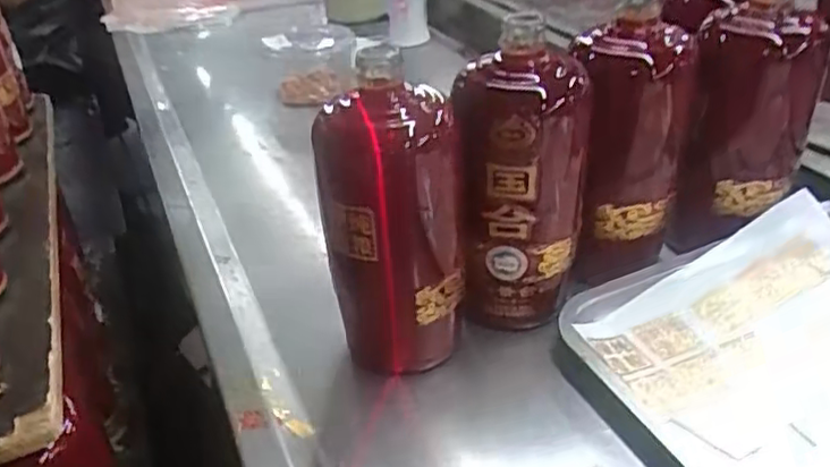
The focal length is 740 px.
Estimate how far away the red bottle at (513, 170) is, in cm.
45.7
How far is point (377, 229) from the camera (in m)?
0.400
